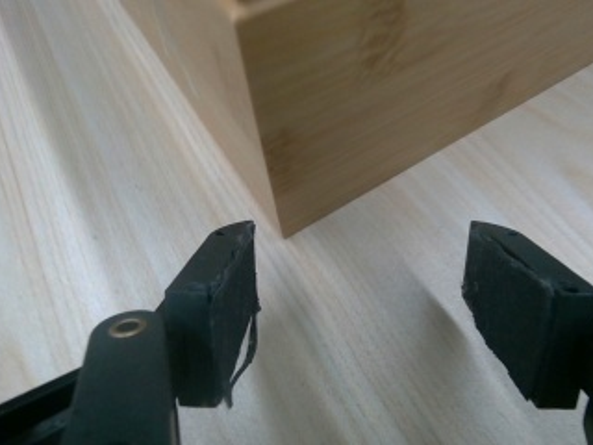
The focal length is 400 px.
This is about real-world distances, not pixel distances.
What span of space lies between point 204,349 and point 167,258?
67 mm

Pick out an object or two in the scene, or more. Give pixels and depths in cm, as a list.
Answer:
- tea box (378, 93): 9.6 cm

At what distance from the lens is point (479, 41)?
102 millimetres

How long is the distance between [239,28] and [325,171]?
1.98 inches

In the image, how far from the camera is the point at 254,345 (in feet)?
0.365

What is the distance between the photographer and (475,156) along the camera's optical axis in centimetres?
13.7

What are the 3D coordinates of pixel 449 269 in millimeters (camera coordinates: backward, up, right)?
(-117, -14, 46)

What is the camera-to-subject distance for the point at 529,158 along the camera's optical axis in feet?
0.444

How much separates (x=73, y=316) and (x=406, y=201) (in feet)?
0.351

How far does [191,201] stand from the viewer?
137 mm

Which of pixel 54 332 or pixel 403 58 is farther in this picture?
pixel 54 332

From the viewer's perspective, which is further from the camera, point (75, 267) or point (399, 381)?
point (75, 267)

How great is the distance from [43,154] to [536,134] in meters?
0.180

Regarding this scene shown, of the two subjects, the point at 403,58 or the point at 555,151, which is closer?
the point at 403,58

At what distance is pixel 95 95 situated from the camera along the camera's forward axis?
0.166 meters

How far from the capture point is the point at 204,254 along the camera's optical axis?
0.078 m

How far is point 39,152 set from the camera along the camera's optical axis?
153 millimetres

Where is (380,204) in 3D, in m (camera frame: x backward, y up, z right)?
(-0.130, 0.006, 0.028)
